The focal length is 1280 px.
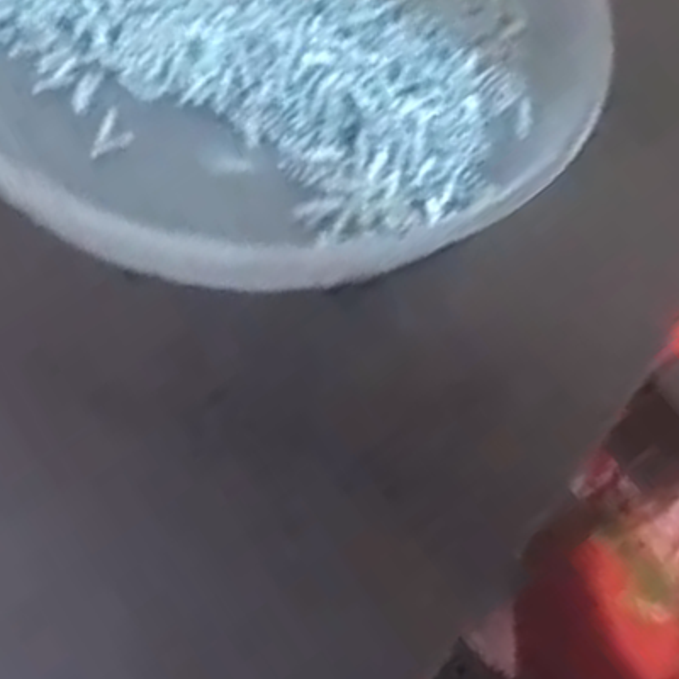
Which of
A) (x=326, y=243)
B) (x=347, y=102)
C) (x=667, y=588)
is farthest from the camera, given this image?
(x=667, y=588)

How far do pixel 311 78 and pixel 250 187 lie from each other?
51mm

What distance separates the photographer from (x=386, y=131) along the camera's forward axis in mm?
424

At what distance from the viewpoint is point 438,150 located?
0.425 metres

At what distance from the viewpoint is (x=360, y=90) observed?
43.1 centimetres

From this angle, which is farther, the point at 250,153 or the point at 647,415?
the point at 647,415

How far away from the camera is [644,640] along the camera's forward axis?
2.288 feet

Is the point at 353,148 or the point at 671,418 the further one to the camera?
the point at 671,418

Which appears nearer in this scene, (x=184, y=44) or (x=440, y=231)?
(x=440, y=231)

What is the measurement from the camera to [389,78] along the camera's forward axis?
43.5cm

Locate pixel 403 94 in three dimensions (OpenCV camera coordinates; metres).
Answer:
(0.022, -0.083, 0.433)

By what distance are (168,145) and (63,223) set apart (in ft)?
0.165

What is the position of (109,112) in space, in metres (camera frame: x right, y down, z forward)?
(-0.076, -0.075, 0.415)

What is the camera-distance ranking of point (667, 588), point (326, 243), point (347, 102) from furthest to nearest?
1. point (667, 588)
2. point (347, 102)
3. point (326, 243)

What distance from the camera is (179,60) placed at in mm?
430

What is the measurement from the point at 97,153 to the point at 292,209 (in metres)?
0.066

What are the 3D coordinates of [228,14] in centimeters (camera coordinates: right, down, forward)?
(-3.9, -11.5, 44.5)

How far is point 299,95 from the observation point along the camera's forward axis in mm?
429

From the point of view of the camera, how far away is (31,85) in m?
0.416

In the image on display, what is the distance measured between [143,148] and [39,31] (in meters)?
0.063

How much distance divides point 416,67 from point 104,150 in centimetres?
11.3

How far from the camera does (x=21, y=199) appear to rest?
1.248 ft
